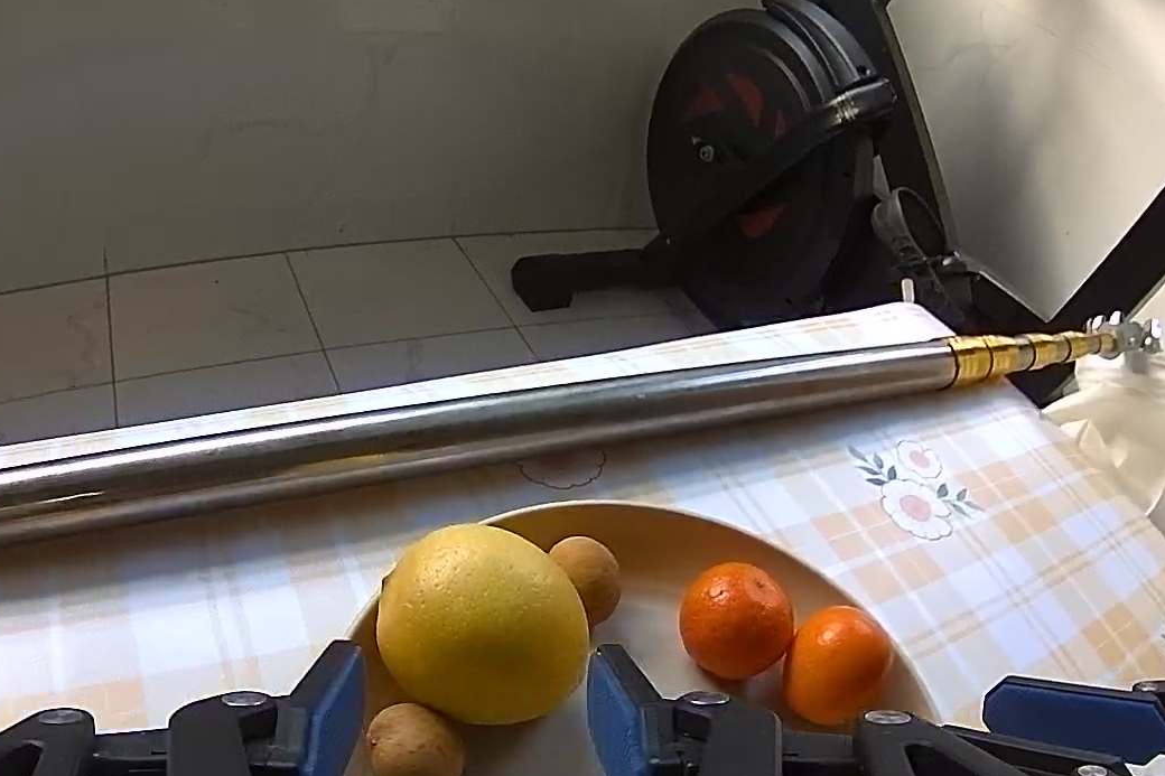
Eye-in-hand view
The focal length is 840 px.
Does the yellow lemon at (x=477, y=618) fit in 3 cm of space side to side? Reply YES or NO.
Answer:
NO
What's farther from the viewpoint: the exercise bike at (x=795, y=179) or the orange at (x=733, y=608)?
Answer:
the exercise bike
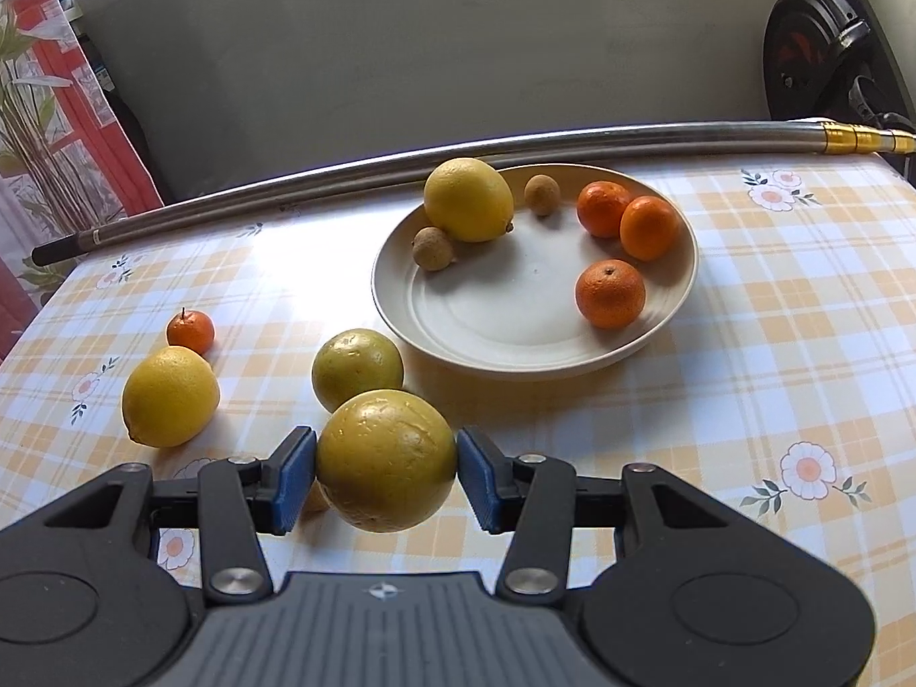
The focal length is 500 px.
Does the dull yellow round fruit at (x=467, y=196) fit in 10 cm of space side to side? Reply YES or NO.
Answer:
YES
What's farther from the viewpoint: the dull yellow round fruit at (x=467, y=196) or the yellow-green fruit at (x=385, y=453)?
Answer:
the dull yellow round fruit
